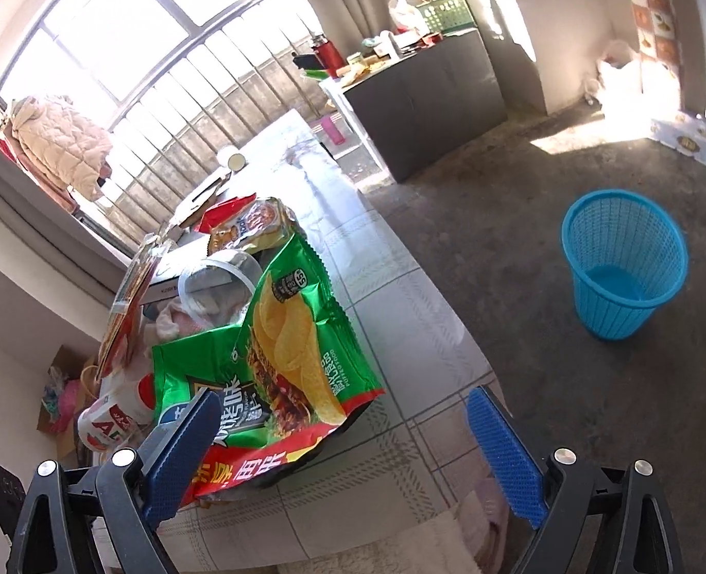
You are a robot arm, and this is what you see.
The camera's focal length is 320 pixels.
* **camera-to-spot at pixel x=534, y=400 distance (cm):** 50.5
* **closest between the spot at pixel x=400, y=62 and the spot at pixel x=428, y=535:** spot at pixel x=428, y=535
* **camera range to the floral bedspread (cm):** No floral bedspread in view.
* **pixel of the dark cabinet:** x=430, y=101
